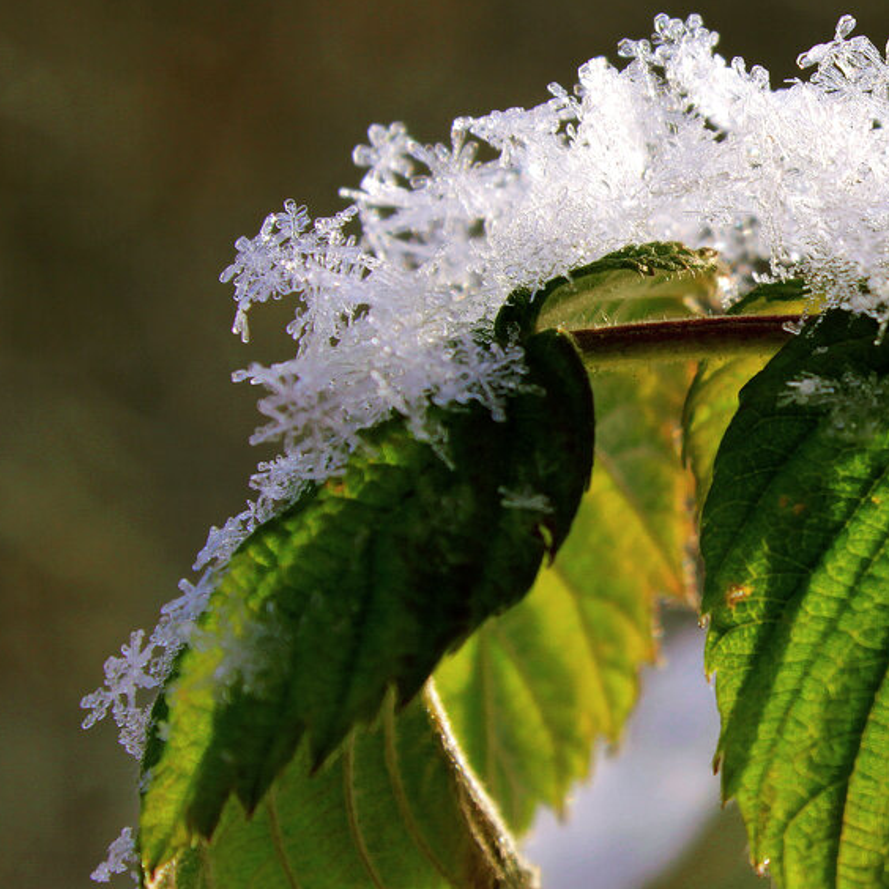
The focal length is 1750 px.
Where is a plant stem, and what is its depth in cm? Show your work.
Location: (684, 339)
Endpoints: (580, 349), (806, 319)
Size in the image = √((806 − 580)² + (349 − 319)²) = 228 px
Physical size ≈ 1.1 cm
Depth = focal length × physical size ÷ size in the image = 1750 × 1.1 ÷ 228 = 8.4 cm
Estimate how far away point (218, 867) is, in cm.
8.6
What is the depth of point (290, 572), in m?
0.076
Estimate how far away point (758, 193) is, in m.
0.085
